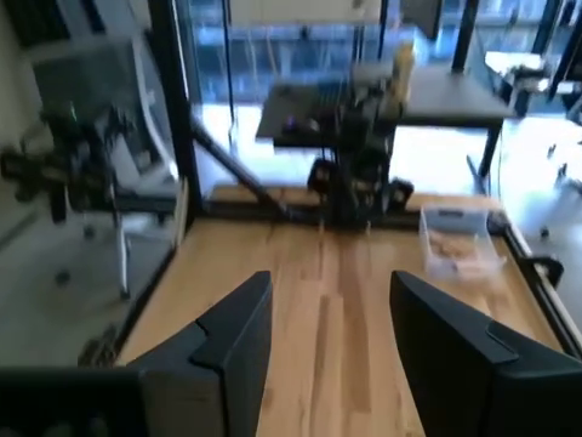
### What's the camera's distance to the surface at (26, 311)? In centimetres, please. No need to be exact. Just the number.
181

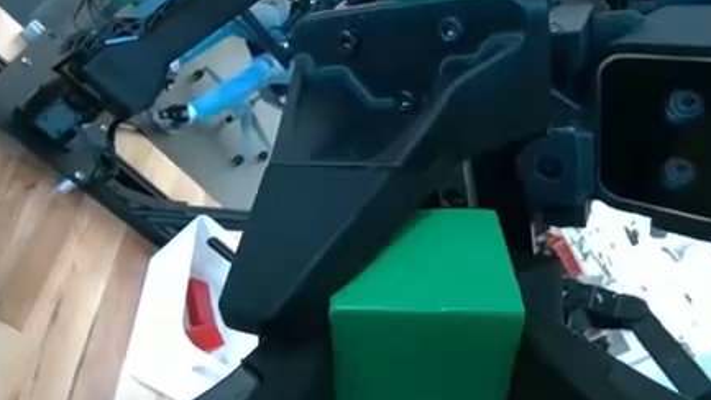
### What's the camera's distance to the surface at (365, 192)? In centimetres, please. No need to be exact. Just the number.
9

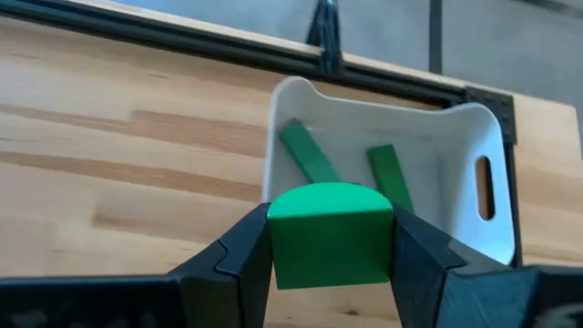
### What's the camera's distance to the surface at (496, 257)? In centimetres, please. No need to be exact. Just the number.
24

